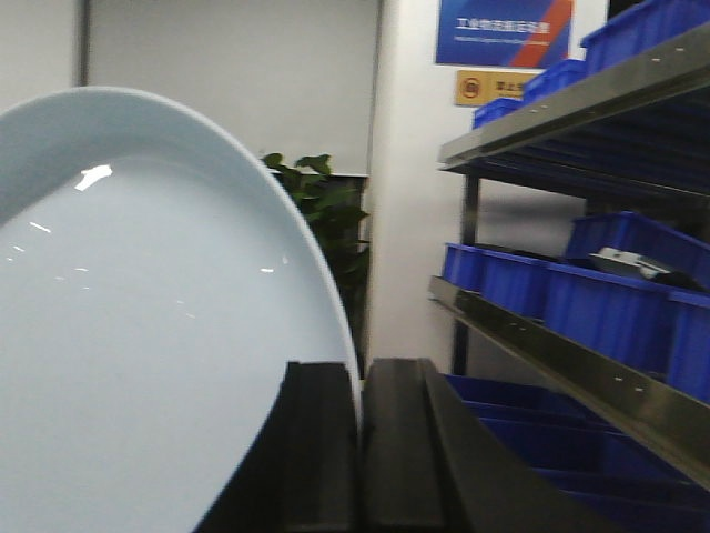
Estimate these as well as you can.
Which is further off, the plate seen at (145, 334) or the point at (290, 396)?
The plate seen at (145, 334)
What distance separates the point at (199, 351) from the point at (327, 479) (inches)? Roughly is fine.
Around 4 inches
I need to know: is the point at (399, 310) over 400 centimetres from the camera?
No
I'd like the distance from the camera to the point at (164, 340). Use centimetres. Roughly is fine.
Around 16 centimetres
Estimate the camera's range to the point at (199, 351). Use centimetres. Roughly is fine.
Around 16 centimetres
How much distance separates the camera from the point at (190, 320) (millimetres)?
Around 159 millimetres
